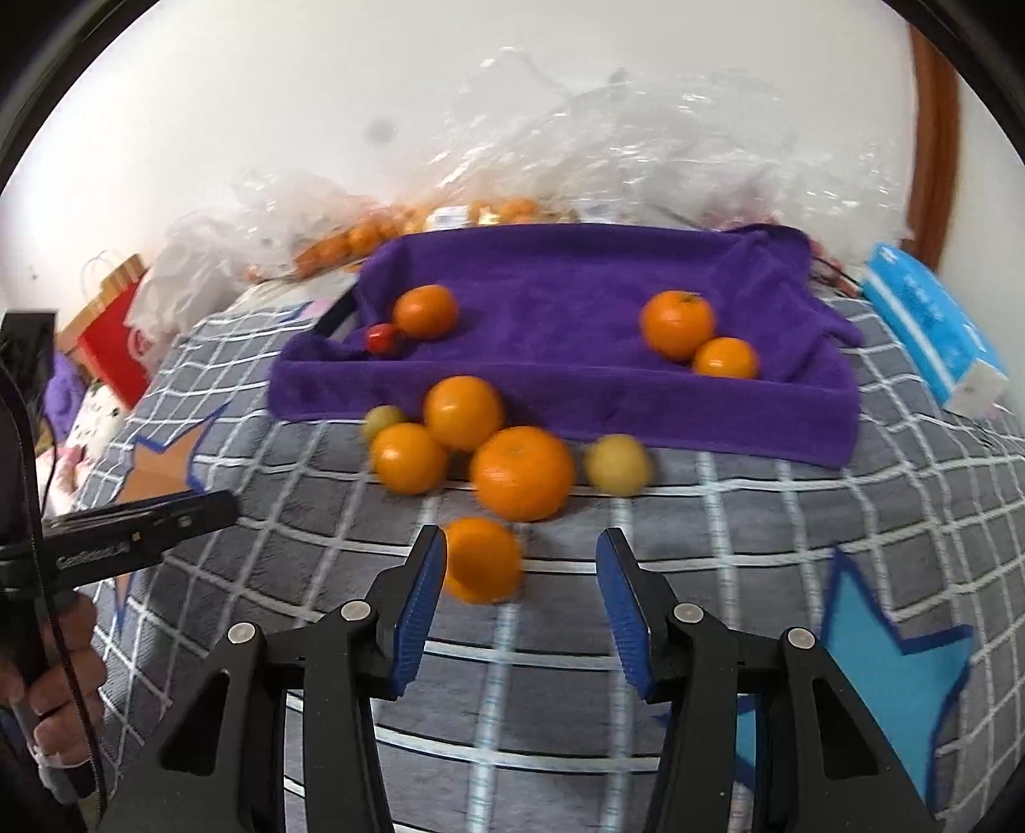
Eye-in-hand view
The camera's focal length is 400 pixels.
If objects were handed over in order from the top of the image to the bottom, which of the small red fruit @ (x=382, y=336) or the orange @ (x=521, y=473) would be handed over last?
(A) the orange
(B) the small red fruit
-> A
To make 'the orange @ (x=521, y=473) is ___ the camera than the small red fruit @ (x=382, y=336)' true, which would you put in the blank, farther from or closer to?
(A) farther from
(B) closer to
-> B
